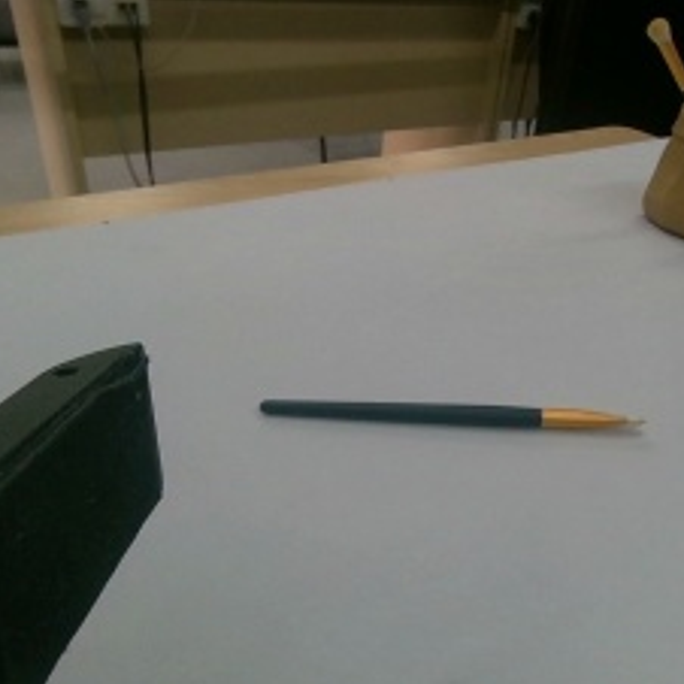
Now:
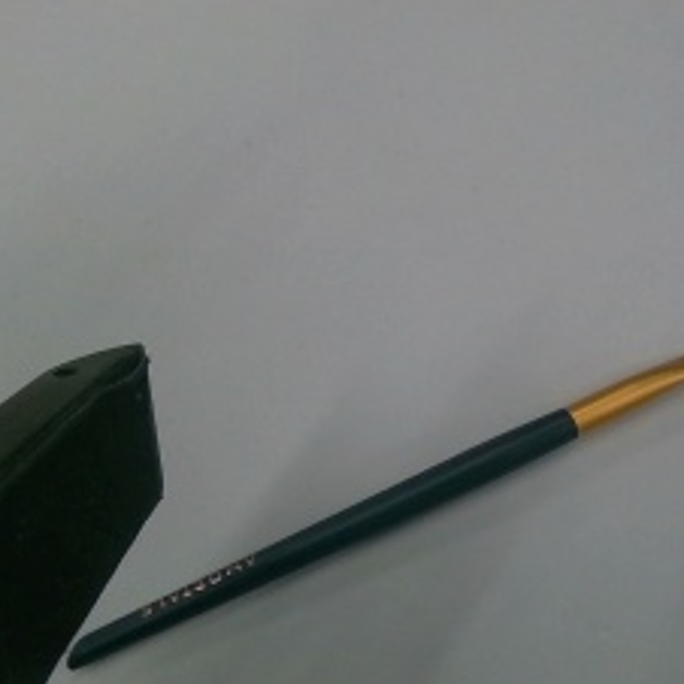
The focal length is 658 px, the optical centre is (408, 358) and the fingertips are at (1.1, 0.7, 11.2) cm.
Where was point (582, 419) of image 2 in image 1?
[545, 417]
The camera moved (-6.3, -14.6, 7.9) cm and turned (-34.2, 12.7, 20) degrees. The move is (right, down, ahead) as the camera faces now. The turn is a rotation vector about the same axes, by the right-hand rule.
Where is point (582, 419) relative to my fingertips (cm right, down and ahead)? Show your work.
Same point in image 1: (545, 417)
Lens distortion: small
Without the rotation = (545, 417) rotated by (34.2, -12.7, -20) degrees = (342, -30)
Disparity in y = -30 − 419 = -449 px
Pixels from centre = -30 − 358 = -388 px
Depth = (focal length × move down − pixels from centre × move ahead) ÷ disparity = (658 × (-14.6) − (-388) × 7.9) ÷ (-449) = (-9606.8 − (-3065.2)) ÷ (-449) = -6541.6 ÷ (-449) = 14.6 cm
Right of the camera = (x − centre x) × depth ÷ focal length = (582 − 408) × 14.6 ÷ 658 = 3.9 cm
Down from the camera = (y − centre y) × depth ÷ focal length = (419 − 358) × 14.6 ÷ 658 = 1.4 cm
Offset = (right, down, depth) − fingertips = (3.9, 1.4, 14.6) − (1.1, 0.7, 11.2) = (2.8, 0.7, 3.4) cm
If I closed now, would that point be between the fingertips? no
